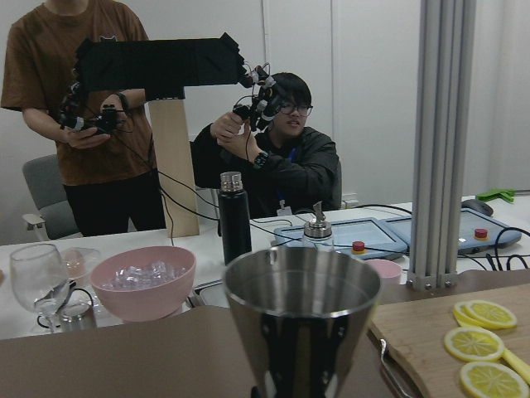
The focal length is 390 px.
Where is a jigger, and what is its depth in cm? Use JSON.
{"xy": [302, 321], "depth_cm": 19.4}
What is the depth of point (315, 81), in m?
2.486
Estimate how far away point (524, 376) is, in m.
0.377
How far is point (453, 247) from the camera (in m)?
0.568
